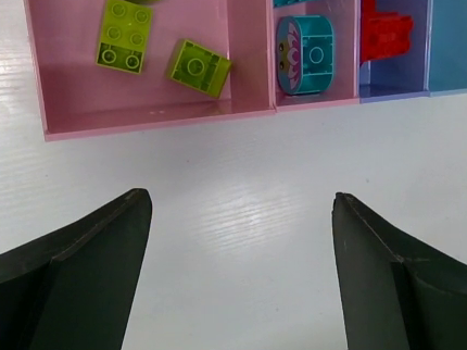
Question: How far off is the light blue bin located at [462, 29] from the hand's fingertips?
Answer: Around 13.9 inches to the light blue bin located at [462, 29].

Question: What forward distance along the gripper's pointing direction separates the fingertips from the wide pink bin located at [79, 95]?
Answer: Something like 5.7 inches.

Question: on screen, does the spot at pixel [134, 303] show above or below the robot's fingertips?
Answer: The spot at pixel [134, 303] appears below the robot's fingertips in the image.

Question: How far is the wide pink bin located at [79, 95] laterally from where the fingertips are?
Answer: Close to 4.8 inches to the left.

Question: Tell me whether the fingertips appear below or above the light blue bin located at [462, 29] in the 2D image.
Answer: In the 2D image, the fingertips are below the light blue bin located at [462, 29].

